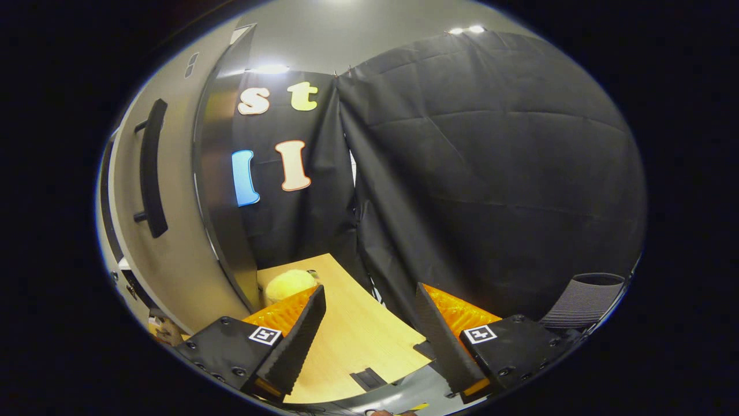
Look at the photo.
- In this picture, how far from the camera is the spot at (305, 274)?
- Estimated at 57 centimeters.
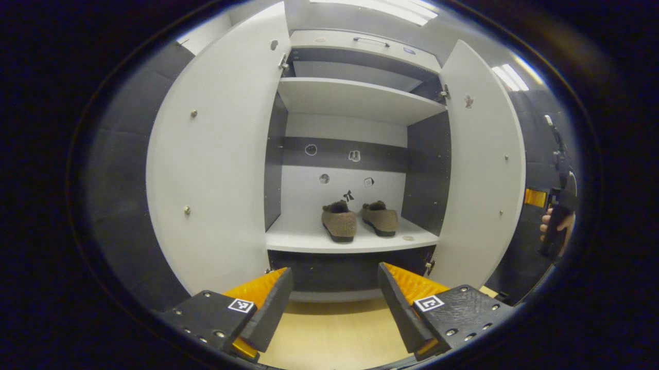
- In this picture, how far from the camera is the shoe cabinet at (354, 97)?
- Estimated at 44 centimeters.
